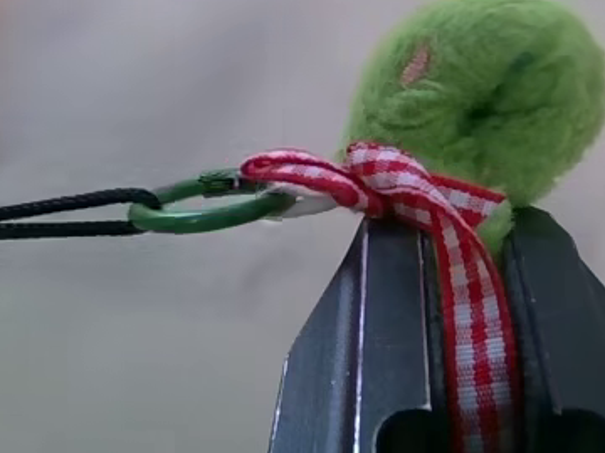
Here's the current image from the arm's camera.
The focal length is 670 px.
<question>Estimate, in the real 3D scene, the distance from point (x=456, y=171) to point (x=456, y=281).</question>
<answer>23mm</answer>
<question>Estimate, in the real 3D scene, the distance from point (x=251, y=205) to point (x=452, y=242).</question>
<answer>38mm</answer>
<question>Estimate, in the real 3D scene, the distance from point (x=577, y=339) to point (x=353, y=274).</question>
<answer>24mm</answer>
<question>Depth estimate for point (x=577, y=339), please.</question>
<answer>Close to 59mm.</answer>
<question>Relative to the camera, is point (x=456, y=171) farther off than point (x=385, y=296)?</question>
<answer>yep</answer>
